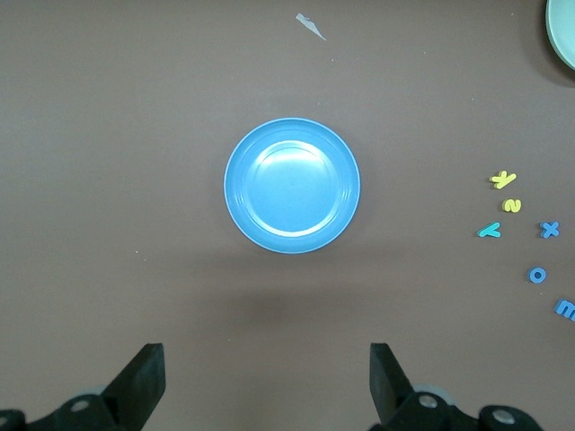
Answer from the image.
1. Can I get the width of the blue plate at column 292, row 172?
0.196 m
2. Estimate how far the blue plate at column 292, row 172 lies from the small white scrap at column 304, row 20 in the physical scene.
0.221 m
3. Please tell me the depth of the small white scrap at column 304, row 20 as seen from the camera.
0.501 m
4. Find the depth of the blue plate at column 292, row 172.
0.520 m
